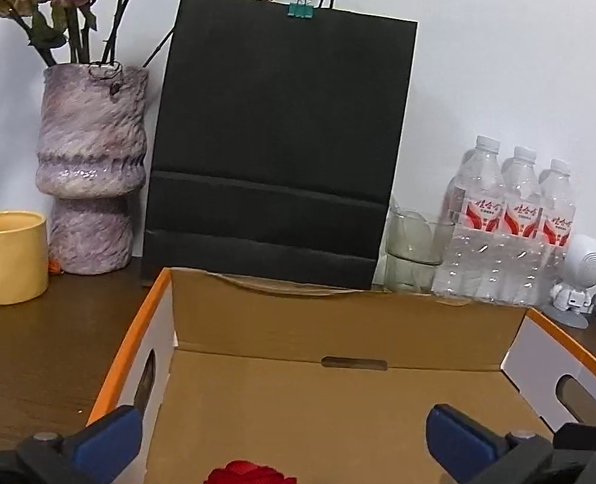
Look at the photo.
camera range to the spot at [270, 349]: 0.360 m
Euclidean the spot at [8, 408]–the spot at [324, 385]: 0.237 m
3D dist the spot at [265, 374] to the spot at [403, 162]: 0.359 m
excess range of the spot at [265, 374] relative to the spot at [355, 431]: 0.052 m
